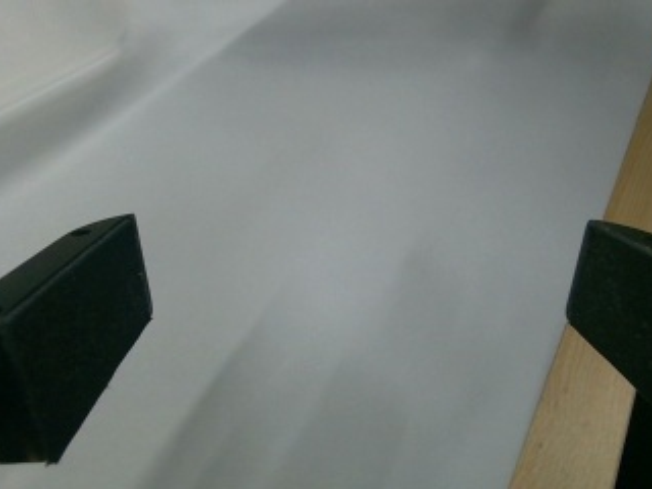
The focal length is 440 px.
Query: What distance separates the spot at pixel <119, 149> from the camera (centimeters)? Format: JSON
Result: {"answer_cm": 18.1}
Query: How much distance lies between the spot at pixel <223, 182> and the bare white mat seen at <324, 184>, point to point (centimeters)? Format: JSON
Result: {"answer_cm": 4.0}
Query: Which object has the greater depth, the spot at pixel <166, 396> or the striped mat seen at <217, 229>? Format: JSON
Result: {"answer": null}
